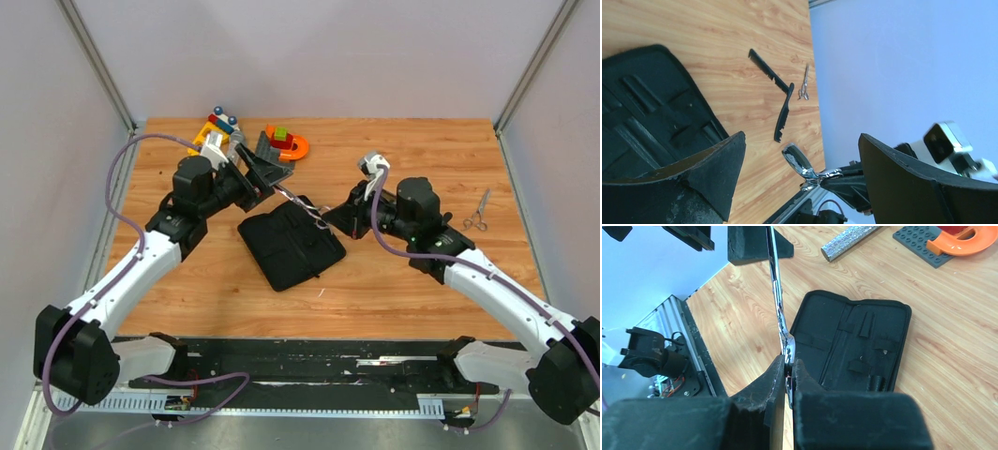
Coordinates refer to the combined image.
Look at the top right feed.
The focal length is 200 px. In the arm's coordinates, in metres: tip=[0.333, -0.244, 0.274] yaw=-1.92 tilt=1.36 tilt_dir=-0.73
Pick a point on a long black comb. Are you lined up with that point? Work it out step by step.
Long black comb: pixel (764, 68)
Spot straight below the gripper: (639, 147)
Gap right in the picture: about 0.244 m
Gap up in the picture: about 0.227 m
Picture right, in the arm's axes = (cos(yaw), sin(yaw)) = (cos(-1.92), sin(-1.92)) = (-0.342, -0.940)
Picture up, in the arm's axes = (-sin(yaw), cos(yaw)) = (0.940, -0.342)
Move = gap right * picture right + gap up * picture up = 0.244 * (-0.342, -0.940) + 0.227 * (0.940, -0.342) = (0.130, -0.307) m
Goal = tip + move = (0.333, -0.244) + (0.130, -0.307) = (0.463, -0.551) m
Distance to move = sqrt(0.130^2 + (-0.307)^2) = 0.333 m
Lined up (within 0.02 m)? 0.333 >= 0.02, so no
